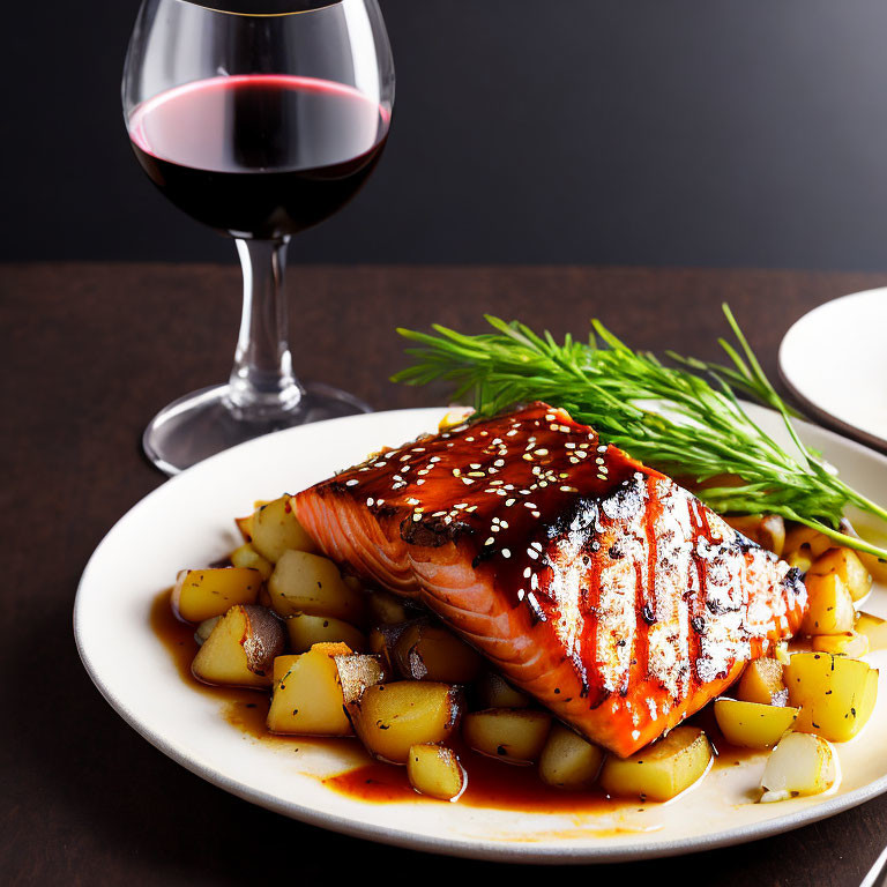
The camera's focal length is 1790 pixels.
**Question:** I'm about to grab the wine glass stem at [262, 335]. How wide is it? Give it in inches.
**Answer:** 0.7 in

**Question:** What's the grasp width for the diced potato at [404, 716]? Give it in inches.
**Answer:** 1.1 in

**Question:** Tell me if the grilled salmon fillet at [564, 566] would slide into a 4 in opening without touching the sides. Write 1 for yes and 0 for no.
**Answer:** 1

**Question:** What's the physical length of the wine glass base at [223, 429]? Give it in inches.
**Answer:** 3.1 in

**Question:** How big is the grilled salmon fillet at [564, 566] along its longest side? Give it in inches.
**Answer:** 5.0 in

